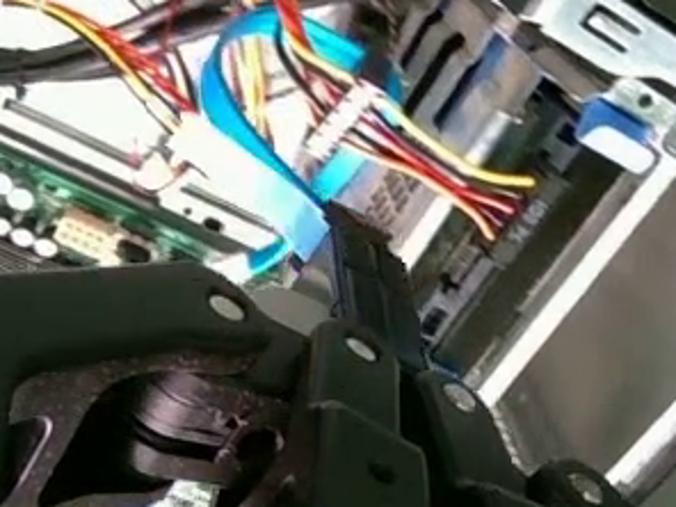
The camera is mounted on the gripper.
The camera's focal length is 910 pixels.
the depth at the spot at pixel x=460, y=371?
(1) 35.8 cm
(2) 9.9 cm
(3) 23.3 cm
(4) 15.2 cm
3
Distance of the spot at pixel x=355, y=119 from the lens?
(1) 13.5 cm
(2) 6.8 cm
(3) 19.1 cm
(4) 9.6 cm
3
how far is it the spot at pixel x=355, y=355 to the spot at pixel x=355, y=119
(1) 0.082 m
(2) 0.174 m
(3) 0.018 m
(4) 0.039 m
1
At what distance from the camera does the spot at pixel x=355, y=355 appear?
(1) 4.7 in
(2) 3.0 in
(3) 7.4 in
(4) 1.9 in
1
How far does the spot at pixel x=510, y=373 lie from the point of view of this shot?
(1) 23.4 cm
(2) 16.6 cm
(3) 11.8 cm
1
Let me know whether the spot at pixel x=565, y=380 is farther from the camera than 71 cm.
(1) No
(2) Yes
1
